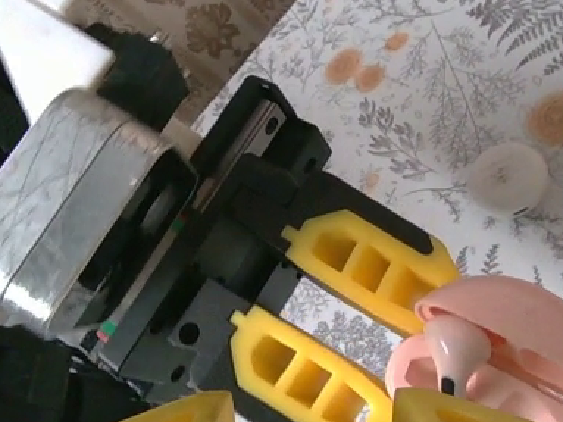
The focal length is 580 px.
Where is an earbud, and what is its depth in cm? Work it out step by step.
Position in the image: (460, 347)
Edges: (434, 361), (490, 345)
Apparent size = √((490 − 434)² + (361 − 345)²) = 58 px
True size ≈ 1.4 cm
Distance = focal length × true size / apparent size = 580 × 1.4 / 58 = 14.0 cm
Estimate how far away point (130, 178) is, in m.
0.100
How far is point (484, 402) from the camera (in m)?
0.134
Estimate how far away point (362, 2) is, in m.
0.554
